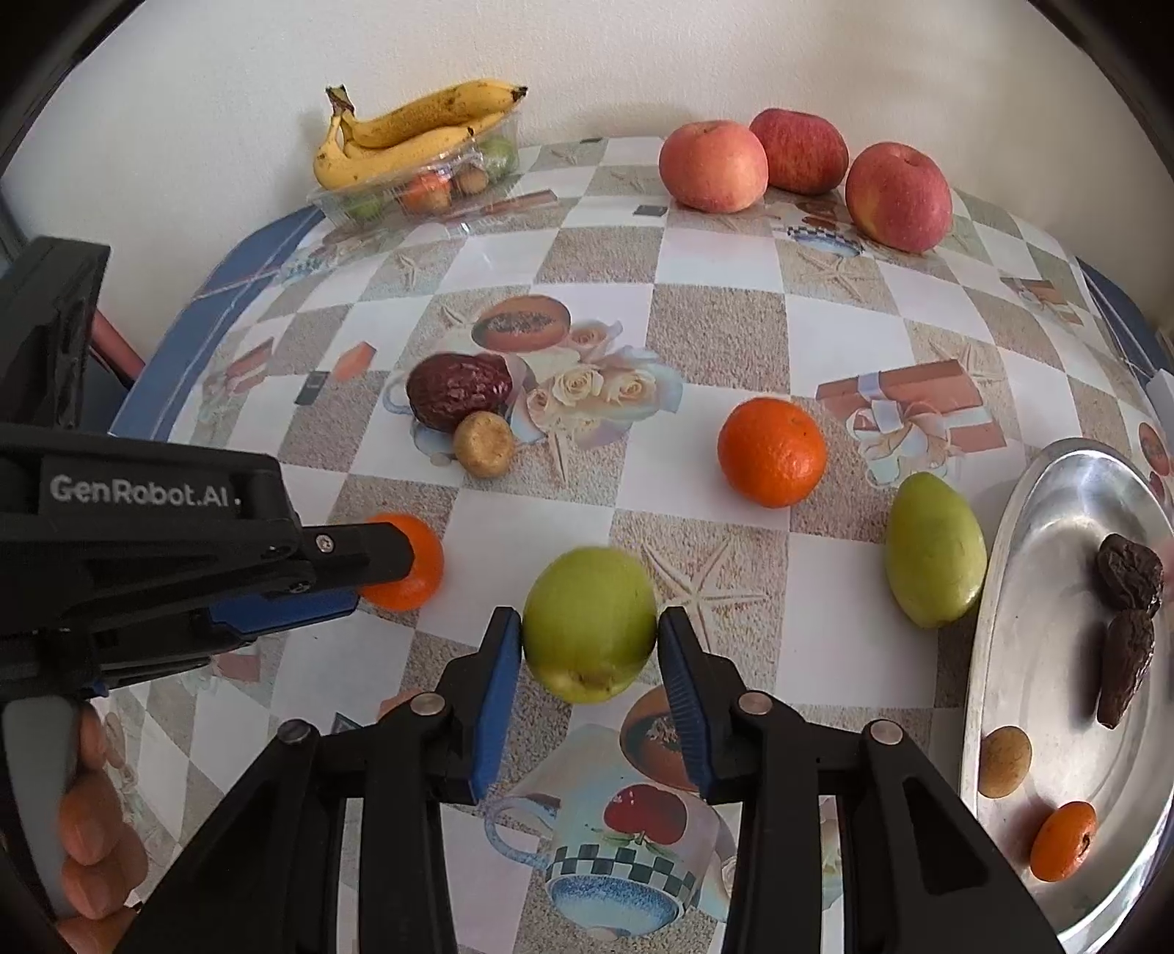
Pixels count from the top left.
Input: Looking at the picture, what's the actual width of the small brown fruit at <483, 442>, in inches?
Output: About 0.9 inches.
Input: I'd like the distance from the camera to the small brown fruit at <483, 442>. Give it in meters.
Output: I'd estimate 0.167 meters.
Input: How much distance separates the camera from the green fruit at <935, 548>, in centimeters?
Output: About 10.8 centimeters from the camera.
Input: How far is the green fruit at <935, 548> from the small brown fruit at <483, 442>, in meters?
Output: Around 0.163 meters, point to point.
